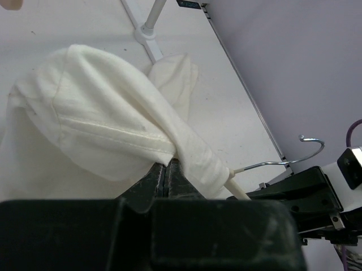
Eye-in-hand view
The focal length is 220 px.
**How far does point <345, 163> sit from the t-shirt near <96, 113> (millimetres)? Reply in plain English.**
approx 288 millimetres

**What distance separates the t-shirt near <96, 113> from the camera (millimetres)? Reply in plain English.**
I'd estimate 140 millimetres.

**If you stretched a string from point <145, 132> straight to point <315, 248>, how long would it be (millimetres)? Reply in plain English.**
Straight line: 759 millimetres.

